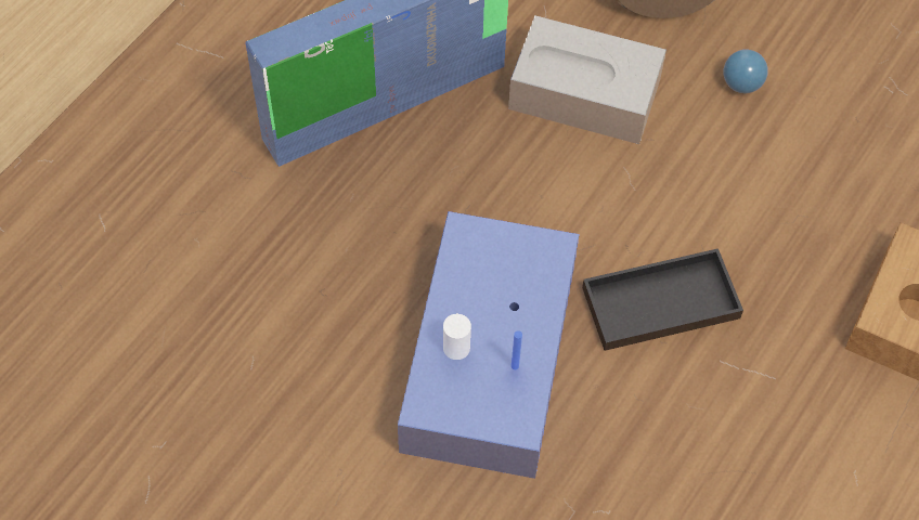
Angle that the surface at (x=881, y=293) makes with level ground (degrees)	0
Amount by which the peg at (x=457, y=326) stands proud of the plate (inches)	1.0
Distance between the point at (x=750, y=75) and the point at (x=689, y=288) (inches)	5.6
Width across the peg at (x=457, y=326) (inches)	0.6
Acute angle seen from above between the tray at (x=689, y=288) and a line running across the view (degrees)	15
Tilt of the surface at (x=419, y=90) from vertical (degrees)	0
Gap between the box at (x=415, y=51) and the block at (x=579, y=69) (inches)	0.5
